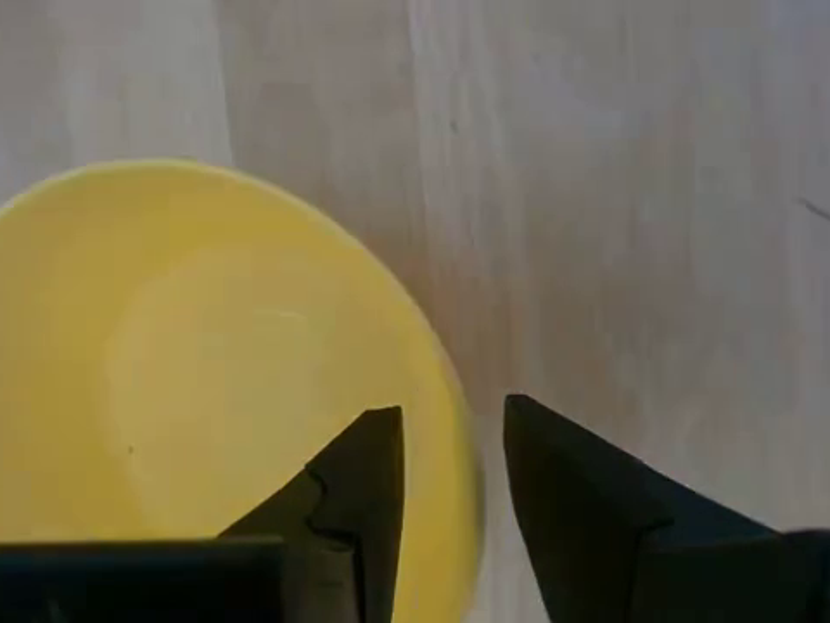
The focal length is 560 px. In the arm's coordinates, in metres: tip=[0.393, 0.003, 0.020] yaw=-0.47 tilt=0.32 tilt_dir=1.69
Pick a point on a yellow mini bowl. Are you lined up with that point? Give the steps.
Yellow mini bowl: pixel (149, 381)
Where the gripper would land: (455, 393)
Error right in the image ≈ -0.079 m
Error up in the image ≈ 0.000 m
Image right, in the arm's axes = (cos(yaw), sin(yaw)) = (cos(-0.47), sin(-0.47)) = (0.892, -0.453)
Image up, in the arm's axes = (-sin(yaw), cos(yaw)) = (0.453, 0.892)
Move = error right · image right + error up · image up = -0.079 · (0.892, -0.453) + 0.000 · (0.453, 0.892) = (-0.070, 0.036) m
New position = tip + move = (0.393, 0.003) + (-0.070, 0.036) = (0.323, 0.039) m
Distance to move = √((-0.070)² + 0.036²) = 0.079 m
Lined up (within 0.02 m)? 0.079 ≥ 0.02, so no
